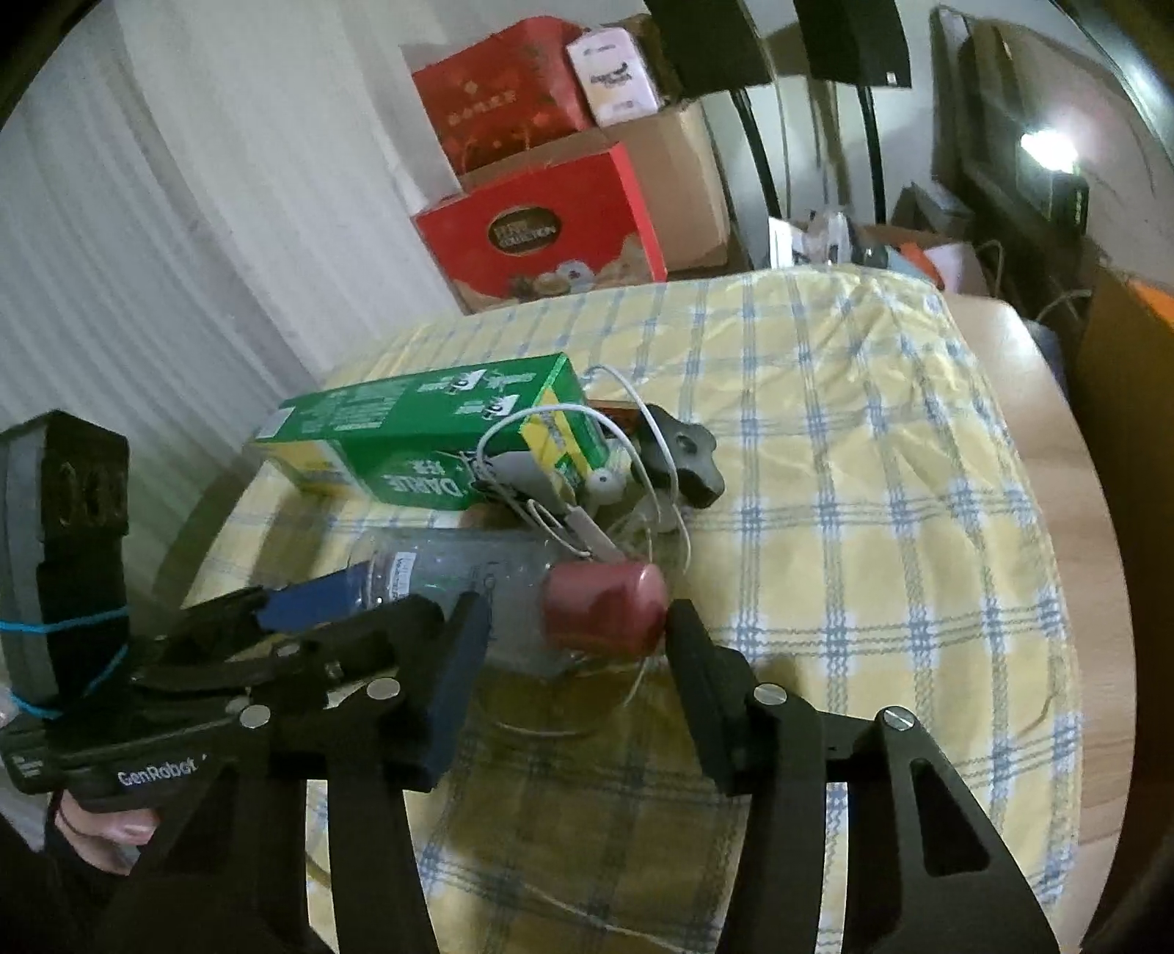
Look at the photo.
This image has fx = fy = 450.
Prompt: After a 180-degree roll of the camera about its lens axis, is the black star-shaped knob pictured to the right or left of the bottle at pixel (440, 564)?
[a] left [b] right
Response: a

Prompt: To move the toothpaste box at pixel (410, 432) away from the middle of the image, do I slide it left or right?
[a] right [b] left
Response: b

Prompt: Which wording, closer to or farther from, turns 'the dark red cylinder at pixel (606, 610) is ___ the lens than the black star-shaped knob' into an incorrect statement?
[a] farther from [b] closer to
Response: a

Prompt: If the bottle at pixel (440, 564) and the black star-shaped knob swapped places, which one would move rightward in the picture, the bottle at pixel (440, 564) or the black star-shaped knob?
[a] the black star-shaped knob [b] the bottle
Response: b

